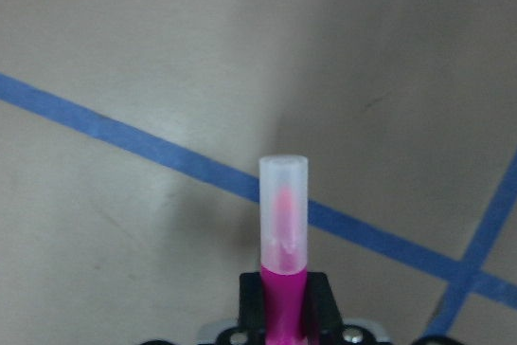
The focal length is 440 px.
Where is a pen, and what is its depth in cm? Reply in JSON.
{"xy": [282, 181], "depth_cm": 14.0}
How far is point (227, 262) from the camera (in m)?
0.19
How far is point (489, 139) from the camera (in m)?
0.18
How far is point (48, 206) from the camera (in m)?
0.18
